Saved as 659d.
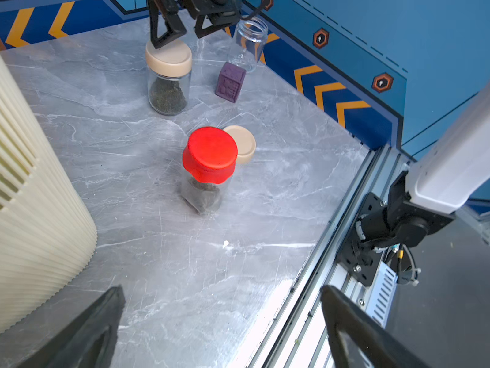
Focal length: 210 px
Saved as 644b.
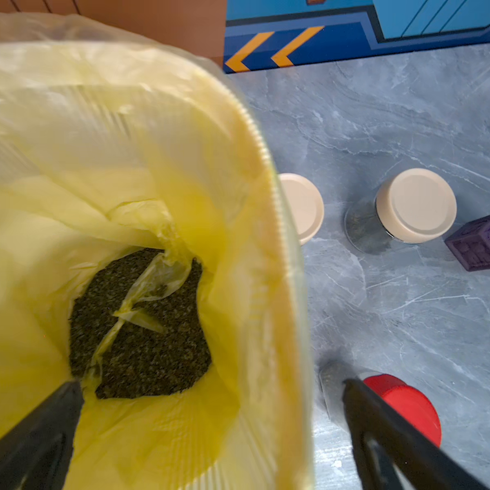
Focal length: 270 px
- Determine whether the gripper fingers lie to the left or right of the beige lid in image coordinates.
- left
